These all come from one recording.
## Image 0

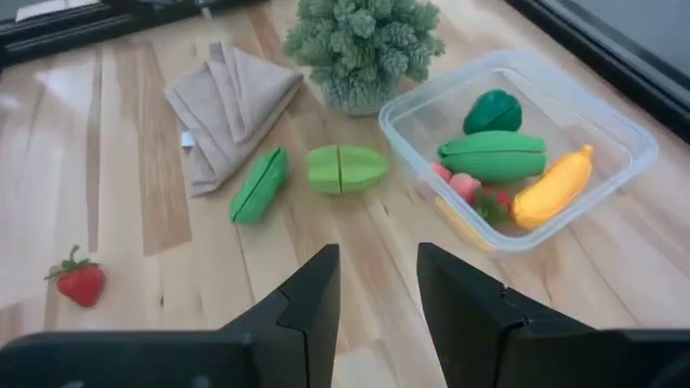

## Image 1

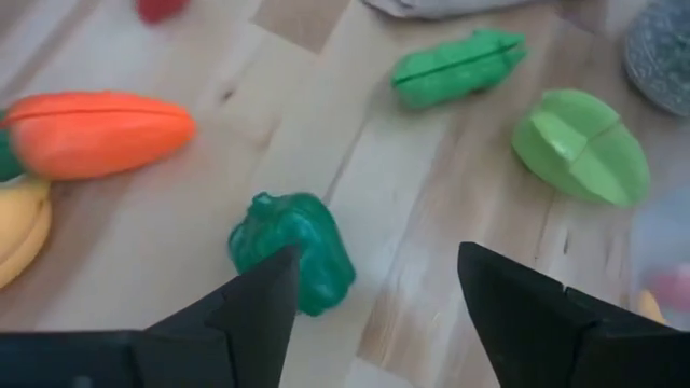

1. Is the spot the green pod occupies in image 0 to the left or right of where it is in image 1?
left
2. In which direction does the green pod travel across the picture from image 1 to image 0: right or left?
left
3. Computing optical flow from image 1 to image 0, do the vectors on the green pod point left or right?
left
